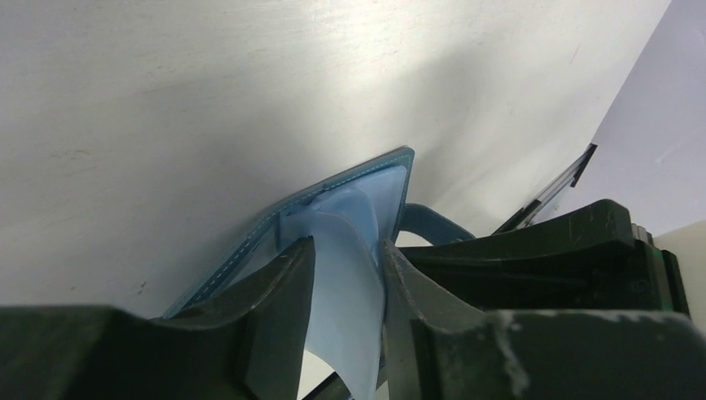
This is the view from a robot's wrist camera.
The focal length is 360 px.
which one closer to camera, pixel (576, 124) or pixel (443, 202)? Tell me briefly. Closer: pixel (443, 202)
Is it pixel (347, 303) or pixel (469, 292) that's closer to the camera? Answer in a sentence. I'd say pixel (347, 303).
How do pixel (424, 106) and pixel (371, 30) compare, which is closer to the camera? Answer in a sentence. Pretty sure it's pixel (371, 30).
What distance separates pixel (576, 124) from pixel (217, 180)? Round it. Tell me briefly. About 46cm.
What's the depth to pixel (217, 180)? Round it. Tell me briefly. 11cm or so.
